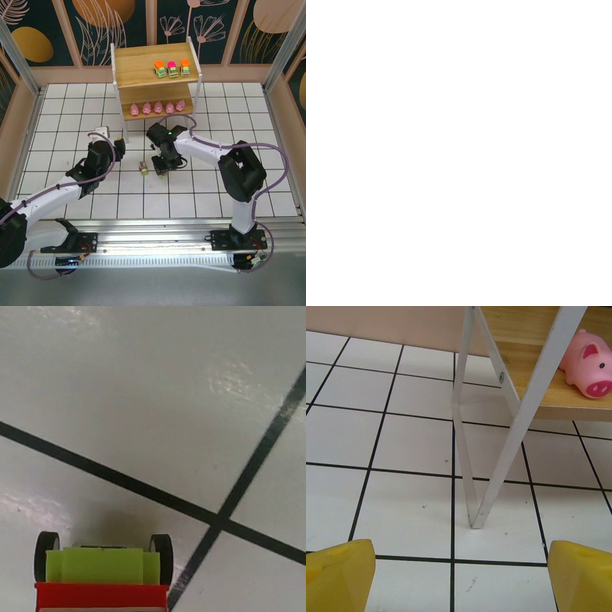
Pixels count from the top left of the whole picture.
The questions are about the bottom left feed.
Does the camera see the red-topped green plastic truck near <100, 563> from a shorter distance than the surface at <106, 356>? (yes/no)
Yes
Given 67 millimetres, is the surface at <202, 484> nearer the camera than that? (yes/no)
No
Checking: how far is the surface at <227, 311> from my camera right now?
Looks like 105 millimetres.
